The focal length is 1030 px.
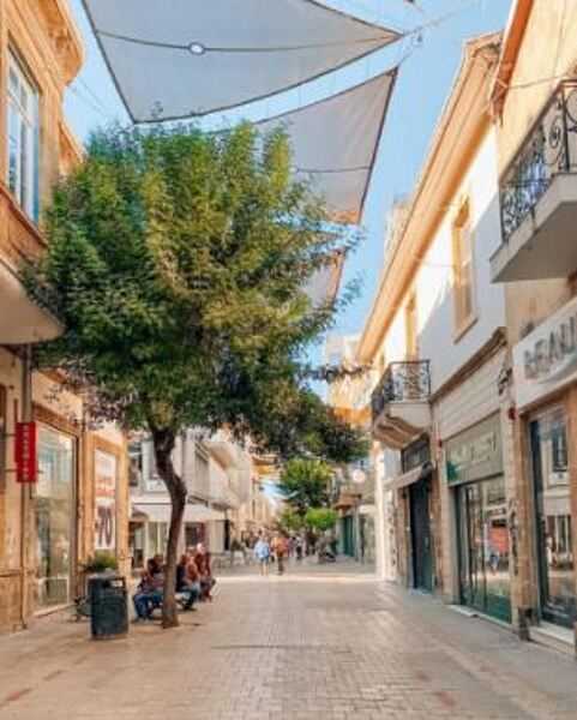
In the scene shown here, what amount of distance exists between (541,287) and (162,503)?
3026 centimetres

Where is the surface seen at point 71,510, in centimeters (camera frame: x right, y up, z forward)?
(-458, -318, 2172)

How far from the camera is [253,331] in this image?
14.4 metres

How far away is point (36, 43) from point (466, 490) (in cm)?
1093

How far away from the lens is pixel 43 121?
18016 millimetres

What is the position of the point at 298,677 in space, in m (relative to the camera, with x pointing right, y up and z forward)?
(0.10, -3.24, 10.52)

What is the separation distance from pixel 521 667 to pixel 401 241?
1333 cm

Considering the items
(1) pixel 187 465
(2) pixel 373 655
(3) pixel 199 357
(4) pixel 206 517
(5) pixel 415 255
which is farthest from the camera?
(1) pixel 187 465

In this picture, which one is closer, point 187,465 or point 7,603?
point 7,603

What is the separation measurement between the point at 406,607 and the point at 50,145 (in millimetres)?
10926

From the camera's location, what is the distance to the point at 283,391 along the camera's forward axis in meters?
15.4

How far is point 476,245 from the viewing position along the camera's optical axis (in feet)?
55.6

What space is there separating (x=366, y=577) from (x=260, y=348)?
67.4 ft

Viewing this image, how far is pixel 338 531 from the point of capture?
7006 cm

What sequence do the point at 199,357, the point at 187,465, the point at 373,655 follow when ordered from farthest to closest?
1. the point at 187,465
2. the point at 199,357
3. the point at 373,655

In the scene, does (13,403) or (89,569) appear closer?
(13,403)

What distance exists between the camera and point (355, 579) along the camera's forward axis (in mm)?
32656

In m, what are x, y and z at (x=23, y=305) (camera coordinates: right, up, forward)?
(-3.52, 0.72, 13.66)

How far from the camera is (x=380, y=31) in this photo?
49.8 feet

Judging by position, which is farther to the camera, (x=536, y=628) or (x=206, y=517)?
(x=206, y=517)

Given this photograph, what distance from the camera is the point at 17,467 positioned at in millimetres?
16141

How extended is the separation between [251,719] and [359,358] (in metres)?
29.1

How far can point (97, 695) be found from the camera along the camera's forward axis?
9.62 meters
